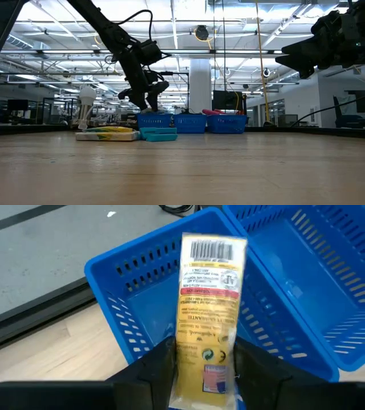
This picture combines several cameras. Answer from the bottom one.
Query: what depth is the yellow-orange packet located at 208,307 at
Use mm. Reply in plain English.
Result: The camera sees the yellow-orange packet located at 208,307 at a depth of 88 millimeters.
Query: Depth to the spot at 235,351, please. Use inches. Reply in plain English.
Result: Relative to the camera, the spot at 235,351 sits at a depth of 3.7 inches.
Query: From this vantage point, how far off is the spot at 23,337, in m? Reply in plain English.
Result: Relative to the camera, the spot at 23,337 sits at a depth of 0.165 meters.
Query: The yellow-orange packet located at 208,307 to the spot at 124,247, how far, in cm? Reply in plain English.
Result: distance from the yellow-orange packet located at 208,307 to the spot at 124,247 is roughly 7.9 centimeters
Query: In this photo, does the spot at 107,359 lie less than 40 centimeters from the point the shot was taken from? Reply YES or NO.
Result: YES.
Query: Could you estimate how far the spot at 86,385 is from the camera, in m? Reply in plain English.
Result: In camera coordinates, the spot at 86,385 has a depth of 0.035 meters.
